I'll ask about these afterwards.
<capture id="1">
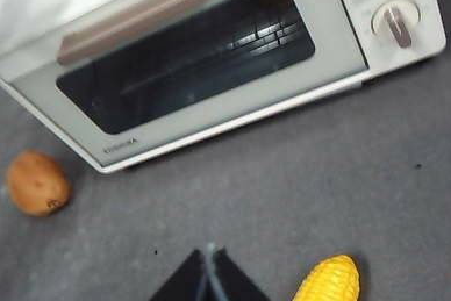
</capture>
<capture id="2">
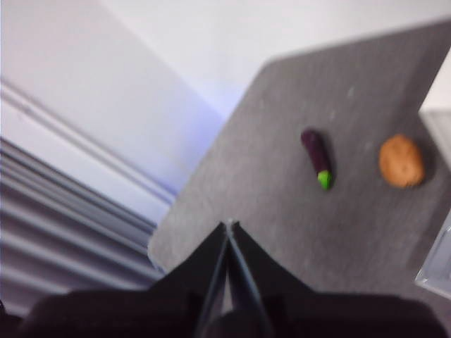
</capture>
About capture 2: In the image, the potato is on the right.
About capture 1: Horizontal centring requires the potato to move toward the right.
